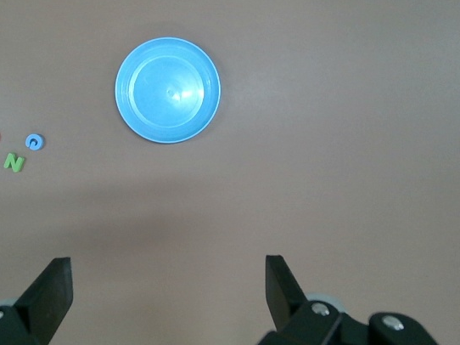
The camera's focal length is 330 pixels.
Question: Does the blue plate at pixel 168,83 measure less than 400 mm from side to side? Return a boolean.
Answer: True

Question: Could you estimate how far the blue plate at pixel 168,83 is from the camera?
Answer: 633 mm

